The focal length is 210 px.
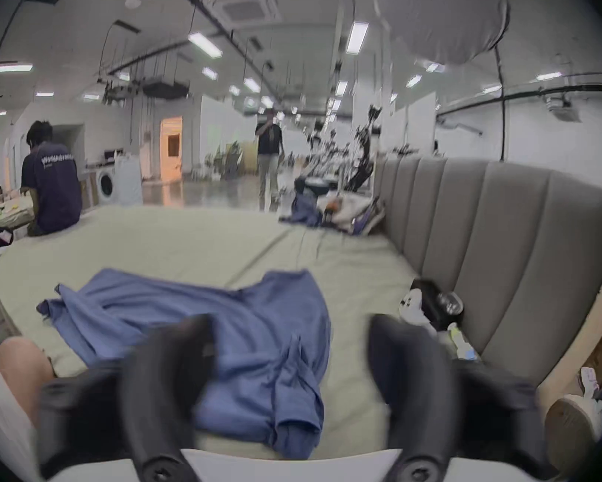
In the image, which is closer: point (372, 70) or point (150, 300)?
point (150, 300)

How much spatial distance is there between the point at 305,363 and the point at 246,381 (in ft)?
0.30

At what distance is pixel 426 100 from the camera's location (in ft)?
6.60

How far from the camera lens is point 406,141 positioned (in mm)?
2841

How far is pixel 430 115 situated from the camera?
2.00 m

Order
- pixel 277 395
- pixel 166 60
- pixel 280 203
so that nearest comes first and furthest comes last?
pixel 277 395, pixel 280 203, pixel 166 60

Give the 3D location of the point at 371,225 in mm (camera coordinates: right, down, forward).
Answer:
(309, -65, 888)

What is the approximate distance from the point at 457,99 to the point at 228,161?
352.32 inches

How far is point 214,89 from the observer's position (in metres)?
5.74

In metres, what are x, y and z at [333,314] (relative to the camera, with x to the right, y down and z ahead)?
(0.070, 0.158, 0.435)

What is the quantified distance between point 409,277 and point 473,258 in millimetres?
233

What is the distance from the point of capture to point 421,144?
235.5 cm

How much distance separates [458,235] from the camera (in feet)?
1.35

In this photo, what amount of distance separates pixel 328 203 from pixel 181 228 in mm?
715

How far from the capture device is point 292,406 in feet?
0.73

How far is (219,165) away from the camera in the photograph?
6554 millimetres

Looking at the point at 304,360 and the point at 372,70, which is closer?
the point at 304,360

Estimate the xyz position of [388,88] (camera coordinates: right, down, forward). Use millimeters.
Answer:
(2596, -4324, 4680)

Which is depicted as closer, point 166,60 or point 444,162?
point 444,162

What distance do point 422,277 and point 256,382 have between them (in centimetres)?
53.7

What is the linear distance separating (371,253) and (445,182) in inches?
13.89

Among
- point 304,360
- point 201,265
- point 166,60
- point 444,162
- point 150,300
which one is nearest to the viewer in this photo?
point 304,360

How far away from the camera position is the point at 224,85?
5806 mm
